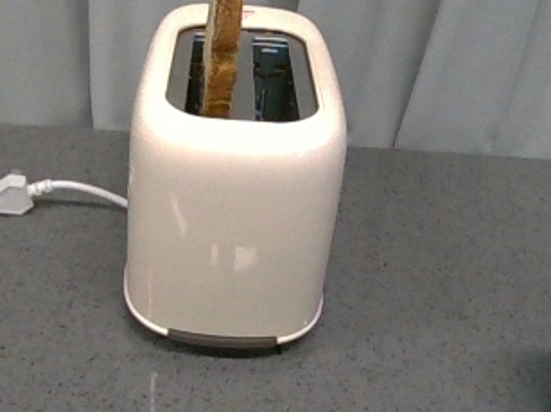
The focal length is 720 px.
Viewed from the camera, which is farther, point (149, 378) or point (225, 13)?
point (149, 378)

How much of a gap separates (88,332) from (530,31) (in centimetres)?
47.3

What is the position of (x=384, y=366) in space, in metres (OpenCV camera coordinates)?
(0.071, 0.106, 0.485)

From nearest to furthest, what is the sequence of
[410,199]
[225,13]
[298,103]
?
[225,13] < [298,103] < [410,199]

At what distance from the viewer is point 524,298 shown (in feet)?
1.85

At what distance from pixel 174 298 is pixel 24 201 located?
0.663 feet

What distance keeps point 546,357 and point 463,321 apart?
5.8 centimetres

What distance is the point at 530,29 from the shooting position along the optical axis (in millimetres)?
670

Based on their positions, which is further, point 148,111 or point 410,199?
point 410,199

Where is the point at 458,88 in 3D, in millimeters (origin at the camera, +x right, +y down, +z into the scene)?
(169, -110, 690)

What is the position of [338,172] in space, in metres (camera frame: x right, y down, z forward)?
(0.035, -0.019, 0.419)

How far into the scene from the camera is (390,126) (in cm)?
72.5

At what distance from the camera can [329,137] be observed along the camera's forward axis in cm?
40.8

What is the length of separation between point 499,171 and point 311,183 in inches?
14.85

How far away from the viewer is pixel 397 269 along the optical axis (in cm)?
57.4

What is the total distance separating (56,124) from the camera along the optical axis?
711mm

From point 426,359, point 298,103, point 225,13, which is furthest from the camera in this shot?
point 426,359

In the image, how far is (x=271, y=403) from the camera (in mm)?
446

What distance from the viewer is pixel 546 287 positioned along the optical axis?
577mm

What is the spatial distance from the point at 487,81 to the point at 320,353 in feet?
1.10

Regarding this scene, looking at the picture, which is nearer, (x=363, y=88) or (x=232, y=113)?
(x=232, y=113)

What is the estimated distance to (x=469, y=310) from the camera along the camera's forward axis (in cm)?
54.3

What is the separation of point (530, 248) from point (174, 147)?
14.17 inches
